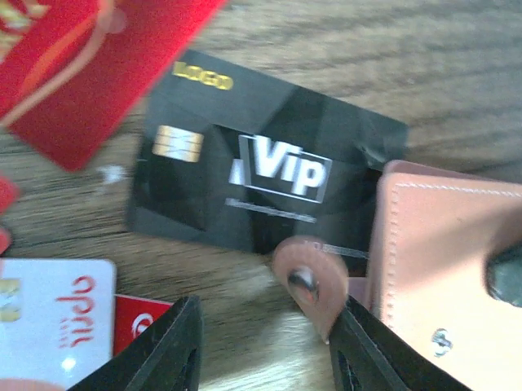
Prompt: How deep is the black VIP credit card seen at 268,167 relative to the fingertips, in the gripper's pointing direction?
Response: 0.9 inches

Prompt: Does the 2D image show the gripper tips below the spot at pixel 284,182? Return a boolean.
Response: true

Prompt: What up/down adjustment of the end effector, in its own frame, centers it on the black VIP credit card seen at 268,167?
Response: 1.5 inches up

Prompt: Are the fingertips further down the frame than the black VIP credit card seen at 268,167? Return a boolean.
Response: true

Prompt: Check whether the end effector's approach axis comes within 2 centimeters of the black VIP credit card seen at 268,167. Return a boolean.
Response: false

